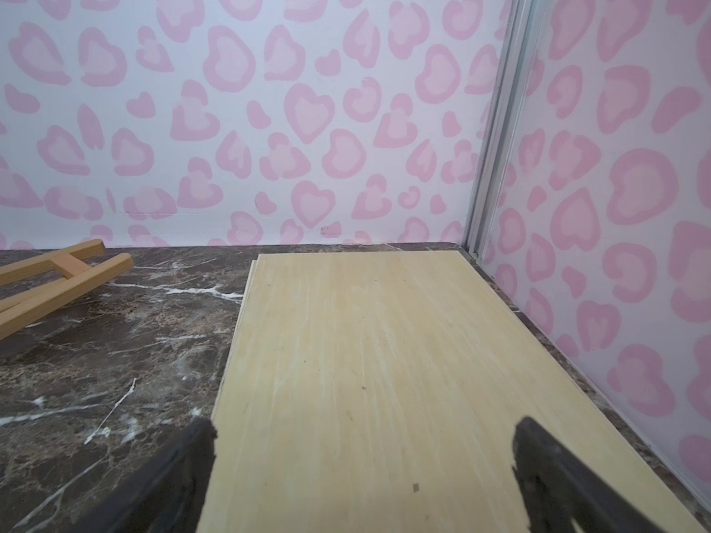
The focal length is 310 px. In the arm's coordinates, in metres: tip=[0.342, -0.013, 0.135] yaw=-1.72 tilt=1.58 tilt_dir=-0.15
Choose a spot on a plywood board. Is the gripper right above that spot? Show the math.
Plywood board: pixel (377, 366)
Going straight down, the gripper lands: below the image
Error right in the image ≈ 0.017 m
Error up in the image ≈ 0.144 m
Image right, in the arm's axes = (cos(yaw), sin(yaw)) = (cos(-1.72), sin(-1.72)) = (-0.149, -0.989)
Image up, in the arm's axes = (-sin(yaw), cos(yaw)) = (0.989, -0.149)
Move = error right × image right + error up × image up = 0.017 × (-0.149, -0.989) + 0.144 × (0.989, -0.149) = (0.140, -0.038) m
New position = tip + move = (0.342, -0.013) + (0.140, -0.038) = (0.482, -0.051) m
Distance to move = √(0.140² + (-0.038)²) = 0.145 m
Lined up (within 0.02 m)? 0.145 ≥ 0.02, so no
